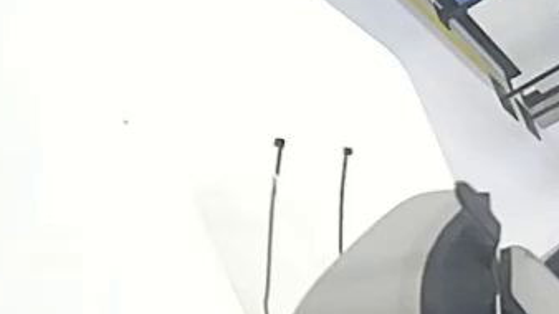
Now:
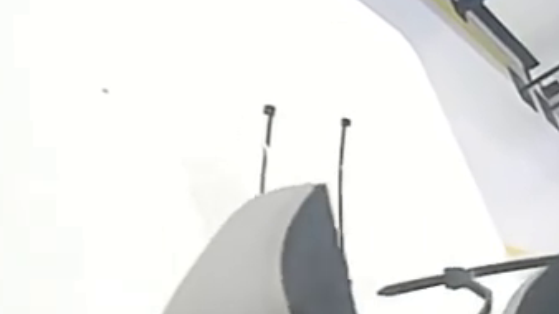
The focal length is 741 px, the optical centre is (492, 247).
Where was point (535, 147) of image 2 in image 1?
[515, 156]
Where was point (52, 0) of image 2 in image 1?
[66, 29]
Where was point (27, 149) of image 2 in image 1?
[45, 173]
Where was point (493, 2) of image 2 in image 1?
[477, 11]
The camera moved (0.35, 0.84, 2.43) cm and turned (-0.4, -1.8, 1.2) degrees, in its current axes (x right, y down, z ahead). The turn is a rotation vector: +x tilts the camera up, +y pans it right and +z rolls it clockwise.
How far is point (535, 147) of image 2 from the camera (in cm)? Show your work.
Same point in image 1: (515, 156)
Lens distortion: small
With the camera's turn undone = (515, 156) rotated by (0.4, 1.8, -1.2) degrees = (536, 150)
Disparity in y = 150 - 147 = 3 px, too small to triangulate
Depth ~ 368.7 cm
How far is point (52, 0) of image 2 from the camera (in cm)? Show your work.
Same point in image 1: (66, 29)
Lens distortion: small
With the camera's turn undone = (66, 29) rotated by (0.4, 1.8, -1.2) degrees = (91, 36)
Disparity in x = 91 - 52 = 39 px
Pixels from centre = 91 - 492 = -401 px
Depth = (focal length * move right - pixels from centre * move ahead) / disparity = (741 * 0.35 - (-401) * 2.43) / 39 = (259.35 - (-974.43)) / 39 = 1233.78 / 39 = 31.6 cm
